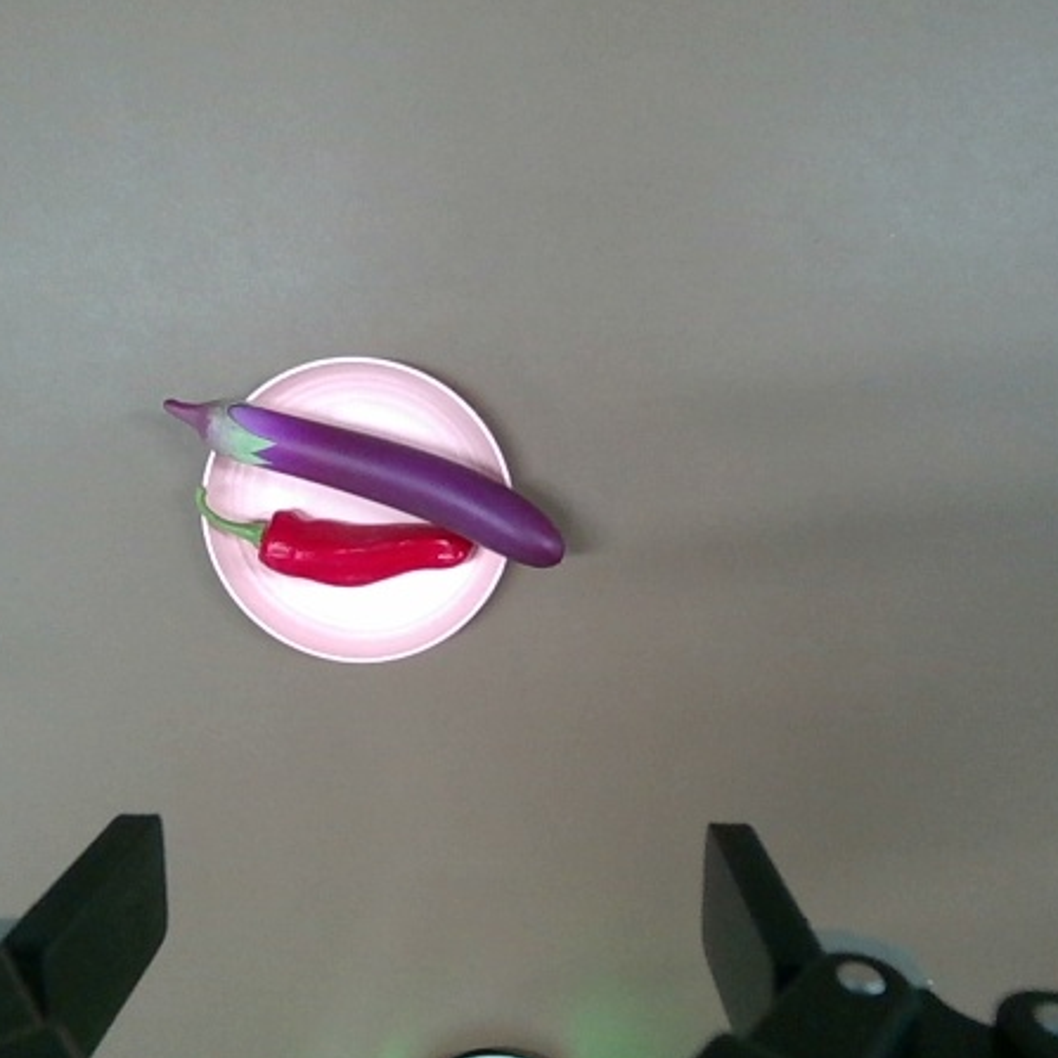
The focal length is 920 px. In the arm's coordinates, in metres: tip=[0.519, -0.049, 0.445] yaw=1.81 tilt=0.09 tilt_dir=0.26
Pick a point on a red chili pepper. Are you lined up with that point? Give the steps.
Red chili pepper: pixel (339, 555)
Where the gripper would land: (474, 518)
Error right in the image ≈ -0.084 m
Error up in the image ≈ -0.026 m
Image right, in the arm's axes = (cos(yaw), sin(yaw)) = (cos(1.81), sin(1.81)) = (-0.237, 0.972)
Image up, in the arm's axes = (-sin(yaw), cos(yaw)) = (-0.972, -0.237)
Move = error right · image right + error up · image up = -0.084 · (-0.237, 0.972) + (-0.026) · (-0.972, -0.237) = (0.045, -0.075) m
Goal = tip + move = (0.519, -0.049) + (0.045, -0.075) = (0.564, -0.124) m
Length of the move = √(0.045² + (-0.075)²) = 0.087 m
Lined up (within 0.02 m)? 0.087 ≥ 0.02, so no
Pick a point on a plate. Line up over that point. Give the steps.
Plate: pixel (398, 616)
Where the gripper would land: (474, 518)
Error right in the image ≈ -0.052 m
Error up in the image ≈ -0.074 m
Image right, in the arm's axes = (cos(yaw), sin(yaw)) = (cos(1.81), sin(1.81)) = (-0.237, 0.972)
Image up, in the arm's axes = (-sin(yaw), cos(yaw)) = (-0.972, -0.237)
Move = error right · image right + error up · image up = -0.052 · (-0.237, 0.972) + (-0.074) · (-0.972, -0.237) = (0.084, -0.033) m
Goal = tip + move = (0.519, -0.049) + (0.084, -0.033) = (0.603, -0.082) m
Length of the move = √(0.084² + (-0.033)²) = 0.090 m
Already lined up (within 0.02 m)? 0.090 ≥ 0.02, so no
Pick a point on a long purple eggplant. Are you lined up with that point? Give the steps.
Long purple eggplant: pixel (420, 484)
Where the gripper would land: (474, 518)
Error right in the image ≈ -0.031 m
Error up in the image ≈ 0.022 m
Image right, in the arm's axes = (cos(yaw), sin(yaw)) = (cos(1.81), sin(1.81)) = (-0.237, 0.972)
Image up, in the arm's axes = (-sin(yaw), cos(yaw)) = (-0.972, -0.237)
Move = error right · image right + error up · image up = -0.031 · (-0.237, 0.972) + 0.022 · (-0.972, -0.237) = (-0.014, -0.035) m
Goal = tip + move = (0.519, -0.049) + (-0.014, -0.035) = (0.505, -0.084) m
Length of the move = √((-0.014)² + (-0.035)²) = 0.038 m
Lined up (within 0.02 m)? 0.038 ≥ 0.02, so no
